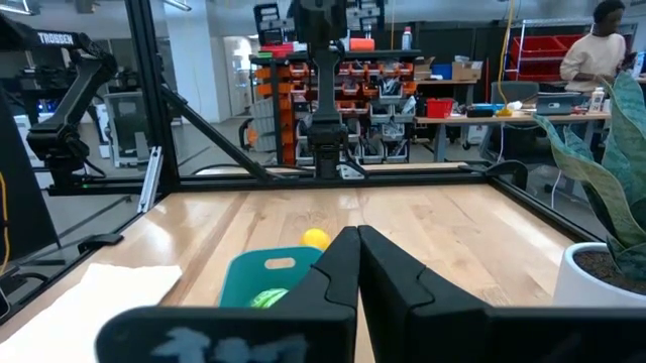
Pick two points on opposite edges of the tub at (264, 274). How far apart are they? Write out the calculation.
Real size ≈ 11.5 cm
Edges: (221, 289), (320, 250)
Size in the image = √((320 - 221)² + (289 - 250)²) = 106 px
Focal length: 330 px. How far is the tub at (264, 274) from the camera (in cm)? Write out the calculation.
Distance from the camera = focal length · real size / size in the image = 330 · 11.5 / 106 = 35.8 cm
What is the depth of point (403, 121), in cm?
207.6
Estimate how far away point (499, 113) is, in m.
2.221
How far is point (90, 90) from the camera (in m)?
0.761
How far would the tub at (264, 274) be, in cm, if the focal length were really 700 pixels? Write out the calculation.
Distance from the camera = focal length · real size / size in the image = 700 · 11.5 / 106 = 75.9 cm
